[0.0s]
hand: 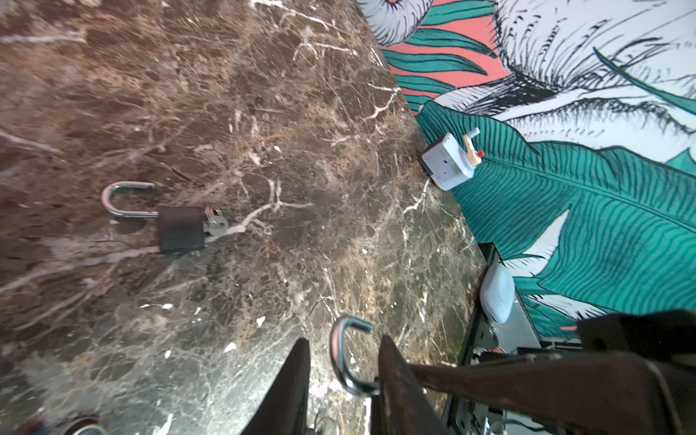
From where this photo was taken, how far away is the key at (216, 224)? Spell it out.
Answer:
two hundred four millimetres
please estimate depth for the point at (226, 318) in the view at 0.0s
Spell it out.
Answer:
one hundred ninety-four millimetres
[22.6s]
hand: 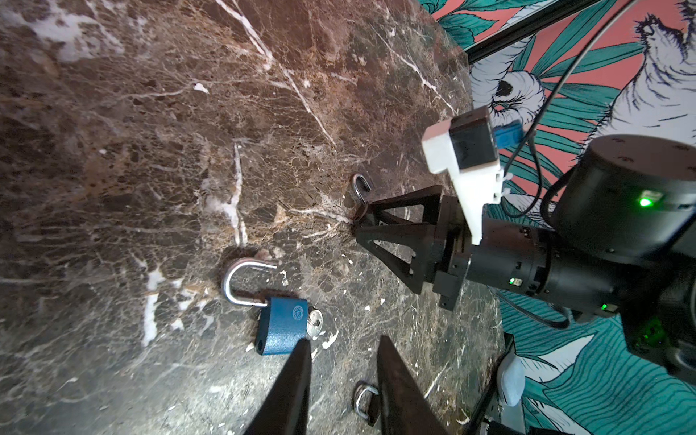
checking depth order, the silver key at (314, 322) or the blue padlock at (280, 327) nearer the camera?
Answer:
the blue padlock
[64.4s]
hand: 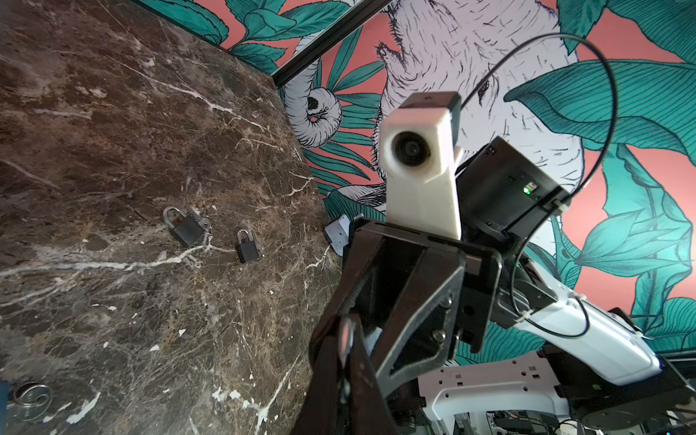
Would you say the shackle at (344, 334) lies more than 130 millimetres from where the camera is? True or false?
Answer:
false
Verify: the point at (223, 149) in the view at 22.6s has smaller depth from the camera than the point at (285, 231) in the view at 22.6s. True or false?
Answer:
true
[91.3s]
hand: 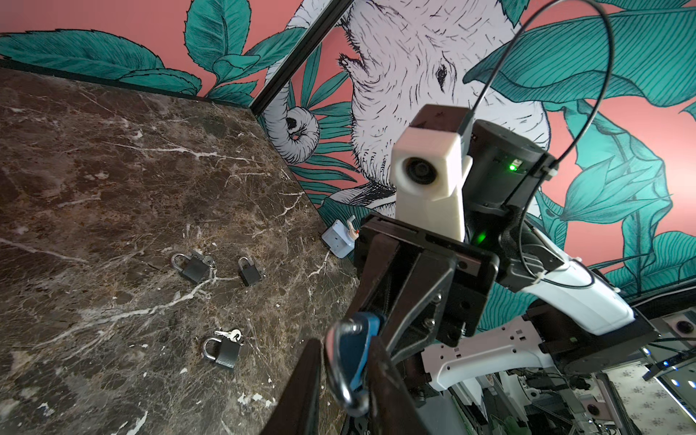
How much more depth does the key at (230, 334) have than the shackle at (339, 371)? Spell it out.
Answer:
two hundred eighty-six millimetres
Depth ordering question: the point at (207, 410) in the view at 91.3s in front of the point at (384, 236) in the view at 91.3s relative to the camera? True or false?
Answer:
false
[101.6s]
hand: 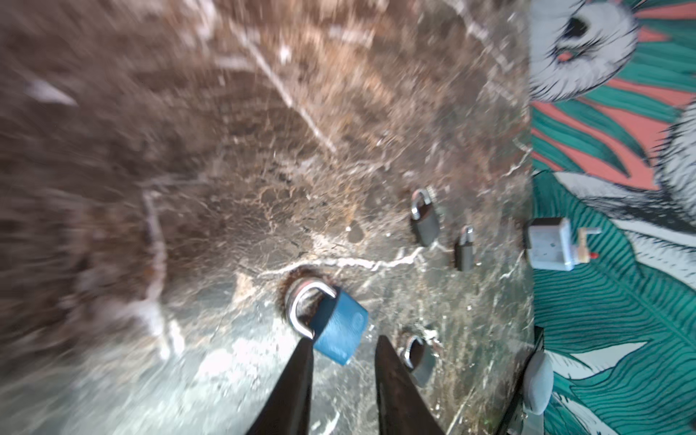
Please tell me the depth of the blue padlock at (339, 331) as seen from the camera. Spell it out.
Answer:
one hundred fifty-six millimetres
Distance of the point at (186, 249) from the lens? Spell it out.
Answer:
one hundred thirteen millimetres
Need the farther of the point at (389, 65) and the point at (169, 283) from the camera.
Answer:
the point at (389, 65)
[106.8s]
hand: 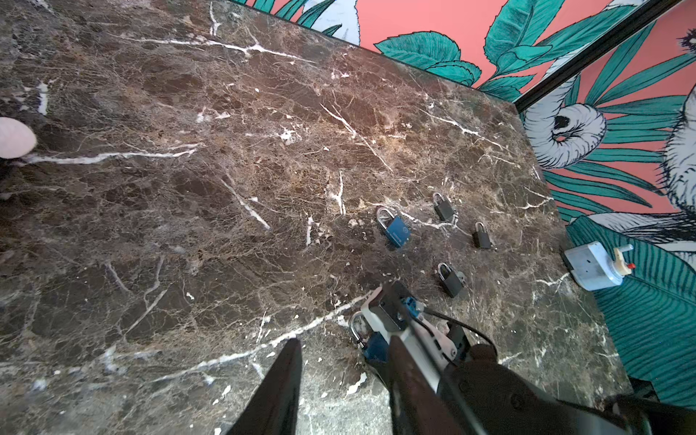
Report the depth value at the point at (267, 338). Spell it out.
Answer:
two hundred seventy-four millimetres
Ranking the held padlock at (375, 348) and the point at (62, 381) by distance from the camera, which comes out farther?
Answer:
the held padlock at (375, 348)
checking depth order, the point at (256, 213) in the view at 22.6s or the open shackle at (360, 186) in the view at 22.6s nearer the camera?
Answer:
the point at (256, 213) in the view at 22.6s
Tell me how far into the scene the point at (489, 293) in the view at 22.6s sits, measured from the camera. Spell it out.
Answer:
five hundred sixty-two millimetres
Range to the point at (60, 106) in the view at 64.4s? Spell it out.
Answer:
two hundred fifty millimetres
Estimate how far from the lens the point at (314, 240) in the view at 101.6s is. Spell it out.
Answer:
one hundred fifty-nine millimetres
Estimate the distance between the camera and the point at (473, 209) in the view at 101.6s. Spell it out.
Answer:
three hundred twenty-one millimetres
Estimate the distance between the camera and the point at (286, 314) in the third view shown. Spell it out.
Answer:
four hundred nineteen millimetres
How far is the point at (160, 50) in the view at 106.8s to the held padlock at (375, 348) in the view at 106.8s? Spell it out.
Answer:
four hundred seventy millimetres
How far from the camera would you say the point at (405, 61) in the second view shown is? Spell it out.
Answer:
three hundred eighty-eight millimetres
